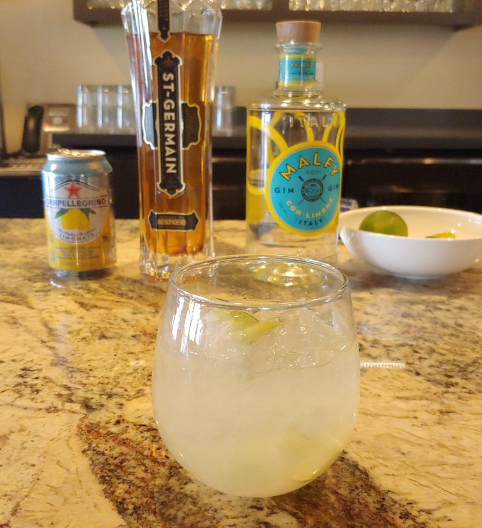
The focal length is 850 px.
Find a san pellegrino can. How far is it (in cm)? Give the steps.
Pixel: (78, 213)
Endpoints: (74, 150), (83, 275)
Apparent size = sqrt((83 - 74)^2 + (275 - 150)^2) = 125 px
True size ≈ 11.1 cm
Depth = focal length * true size / apparent size = 850 * 11.1 / 125 = 75.5 cm
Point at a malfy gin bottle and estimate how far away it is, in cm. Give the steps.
Pixel: (295, 156)
Endpoints: (293, 253), (297, 20)
Apparent size = sqrt((297 - 293)^2 + (253 - 20)^2) = 233 px
True size ≈ 20.9 cm
Depth = focal length * true size / apparent size = 850 * 20.9 / 233 = 76.2 cm
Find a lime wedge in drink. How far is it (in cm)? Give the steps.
Pixel: (245, 324)
Endpoints: (210, 314), (275, 327)
Apparent size = sqrt((275 - 210)^2 + (327 - 314)^2) = 66 px
True size ≈ 3.7 cm
Depth = focal length * true size / apparent size = 850 * 3.7 / 66 = 47.7 cm
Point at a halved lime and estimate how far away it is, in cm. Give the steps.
Pixel: (384, 223)
Endpoints: (362, 220), (407, 228)
Apparent size = sqrt((407 - 362)^2 + (228 - 220)^2) = 46 px
True size ≈ 4.3 cm
Depth = focal length * true size / apparent size = 850 * 4.3 / 46 = 79.5 cm
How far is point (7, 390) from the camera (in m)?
0.577
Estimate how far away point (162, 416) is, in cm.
49.5
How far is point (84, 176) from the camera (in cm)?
74.5
